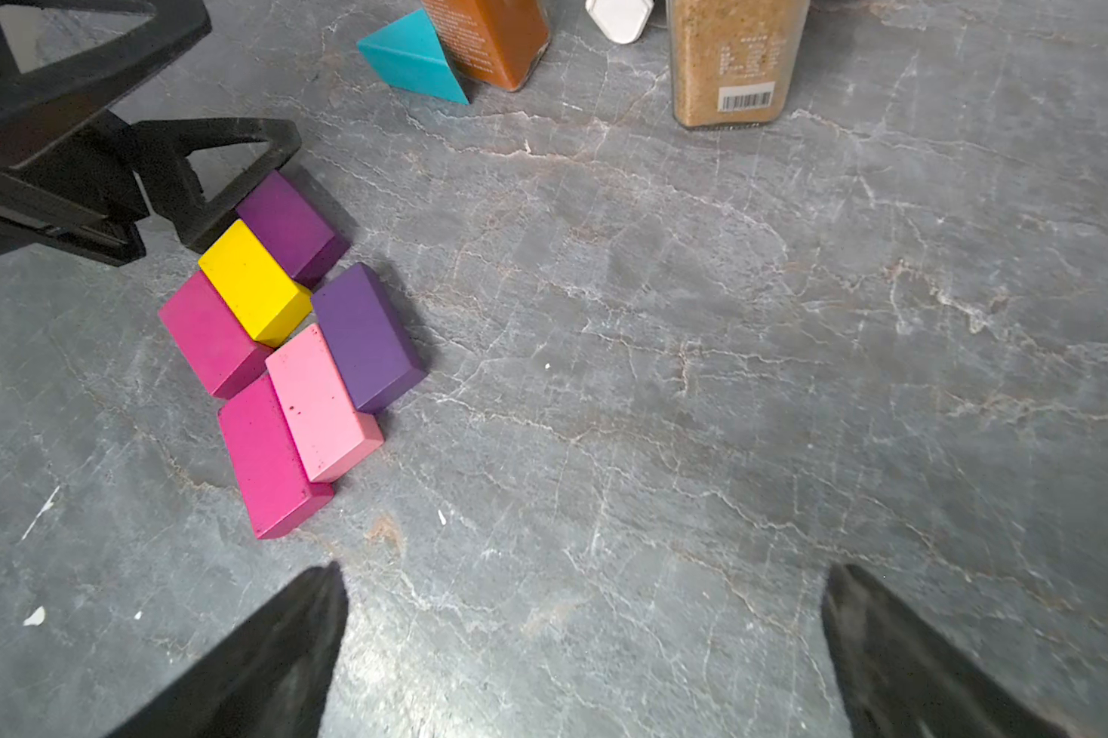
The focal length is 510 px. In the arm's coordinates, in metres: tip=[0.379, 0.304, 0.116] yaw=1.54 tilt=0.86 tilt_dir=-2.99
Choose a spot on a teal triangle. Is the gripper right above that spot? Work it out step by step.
Teal triangle: pixel (400, 50)
Where the gripper would land: (642, 555)
Error right in the picture ≈ -0.111 m
Error up in the picture ≈ 0.215 m
Picture right, in the arm's axes = (cos(yaw), sin(yaw)) = (cos(1.54), sin(1.54)) = (0.031, 1.000)
Picture up, in the arm's axes = (-sin(yaw), cos(yaw)) = (-1.000, 0.031)
Move = error right · picture right + error up · picture up = -0.111 · (0.031, 1.000) + 0.215 · (-1.000, 0.031) = (-0.218, -0.104) m
Target = tip + move = (0.379, 0.304) + (-0.218, -0.104) = (0.161, 0.200) m
Distance to move = √((-0.218)² + (-0.104)²) = 0.242 m
Lined up (within 0.02 m)? 0.242 ≥ 0.02, so no
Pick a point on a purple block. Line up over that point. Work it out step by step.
Purple block: pixel (380, 368)
Where the gripper would land: (642, 555)
Error right in the picture ≈ -0.109 m
Error up in the picture ≈ 0.067 m
Picture right, in the arm's axes = (cos(yaw), sin(yaw)) = (cos(1.54), sin(1.54)) = (0.031, 1.000)
Picture up, in the arm's axes = (-sin(yaw), cos(yaw)) = (-1.000, 0.031)
Move = error right · picture right + error up · picture up = -0.109 · (0.031, 1.000) + 0.067 · (-1.000, 0.031) = (-0.070, -0.107) m
Target = tip + move = (0.379, 0.304) + (-0.070, -0.107) = (0.309, 0.197) m
Distance to move = √((-0.070)² + (-0.107)²) = 0.128 m
Lined up before moving (within 0.02 m)? 0.128 ≥ 0.02, so no
